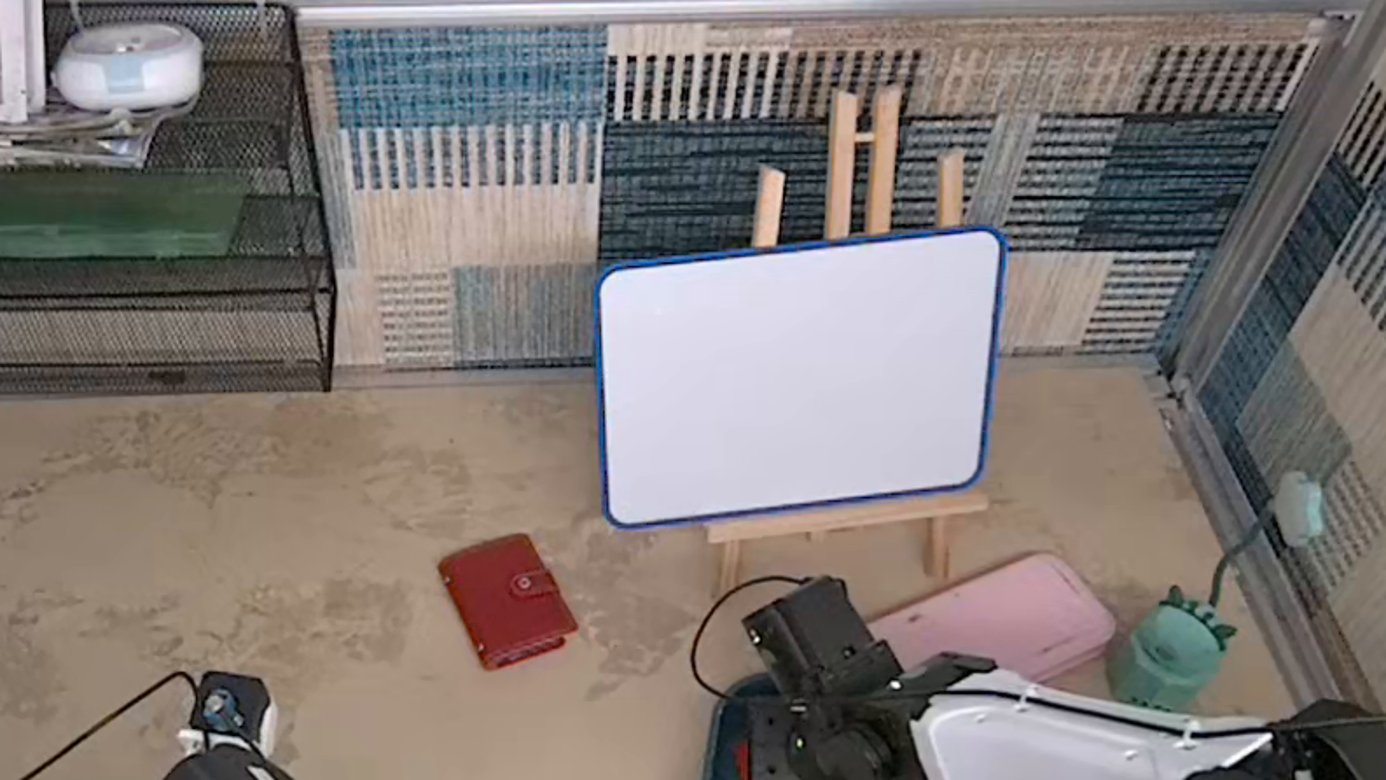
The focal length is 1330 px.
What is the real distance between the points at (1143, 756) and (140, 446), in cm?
88.0
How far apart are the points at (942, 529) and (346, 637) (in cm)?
48.4
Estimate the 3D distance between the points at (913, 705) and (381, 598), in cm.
50.4
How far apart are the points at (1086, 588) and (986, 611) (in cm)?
8.4
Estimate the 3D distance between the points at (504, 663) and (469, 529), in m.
0.14
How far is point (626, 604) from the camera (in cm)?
107.2
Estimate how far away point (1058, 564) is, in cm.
105.9
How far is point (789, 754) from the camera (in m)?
0.87
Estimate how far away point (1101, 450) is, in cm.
117.9
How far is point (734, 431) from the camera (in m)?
0.98
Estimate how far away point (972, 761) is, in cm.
66.6
